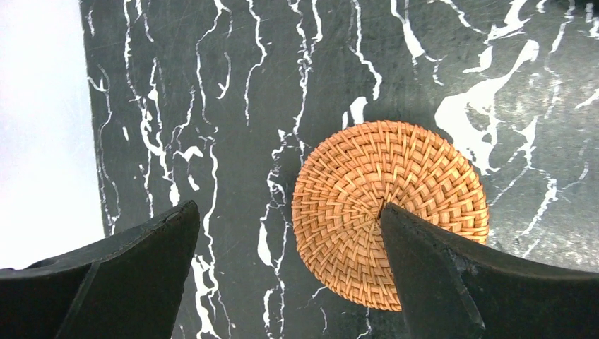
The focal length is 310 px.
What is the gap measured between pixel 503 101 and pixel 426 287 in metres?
0.091

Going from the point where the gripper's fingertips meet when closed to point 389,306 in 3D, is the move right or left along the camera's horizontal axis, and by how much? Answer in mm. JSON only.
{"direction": "right", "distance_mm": 47}

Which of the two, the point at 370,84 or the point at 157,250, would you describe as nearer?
the point at 157,250

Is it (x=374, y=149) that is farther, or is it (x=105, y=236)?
(x=105, y=236)

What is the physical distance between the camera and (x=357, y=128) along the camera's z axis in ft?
0.486

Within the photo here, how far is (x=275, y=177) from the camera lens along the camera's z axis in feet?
0.596

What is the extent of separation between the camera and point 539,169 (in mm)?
132

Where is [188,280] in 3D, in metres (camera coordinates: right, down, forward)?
(-0.075, 0.077, 0.219)

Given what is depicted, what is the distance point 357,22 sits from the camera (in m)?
0.153

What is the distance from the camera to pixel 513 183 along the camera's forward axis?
13.6 cm

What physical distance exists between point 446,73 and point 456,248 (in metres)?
0.089

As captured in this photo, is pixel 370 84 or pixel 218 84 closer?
pixel 370 84

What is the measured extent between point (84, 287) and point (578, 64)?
0.185m

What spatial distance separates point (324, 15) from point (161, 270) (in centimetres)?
14.2

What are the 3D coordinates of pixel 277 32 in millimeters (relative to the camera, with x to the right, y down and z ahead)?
(-9, -78, 170)

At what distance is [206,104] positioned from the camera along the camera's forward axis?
7.61 inches

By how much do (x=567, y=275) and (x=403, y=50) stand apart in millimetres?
116

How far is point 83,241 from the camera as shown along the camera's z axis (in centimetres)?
25.9

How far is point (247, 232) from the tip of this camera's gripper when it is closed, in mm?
56

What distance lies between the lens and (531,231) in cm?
13.6

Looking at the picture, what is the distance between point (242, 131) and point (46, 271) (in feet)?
0.434

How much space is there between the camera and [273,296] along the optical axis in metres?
0.193

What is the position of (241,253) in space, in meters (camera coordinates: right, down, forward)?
(-0.034, 0.053, 0.198)

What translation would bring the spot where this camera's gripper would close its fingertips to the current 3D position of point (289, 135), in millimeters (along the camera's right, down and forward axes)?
(0, -38, 25)

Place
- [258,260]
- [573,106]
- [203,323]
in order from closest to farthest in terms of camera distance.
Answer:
[573,106]
[258,260]
[203,323]

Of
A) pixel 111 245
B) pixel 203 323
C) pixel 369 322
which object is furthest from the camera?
pixel 203 323

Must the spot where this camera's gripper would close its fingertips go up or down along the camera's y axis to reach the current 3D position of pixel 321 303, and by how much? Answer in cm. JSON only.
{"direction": "down", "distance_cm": 6.0}
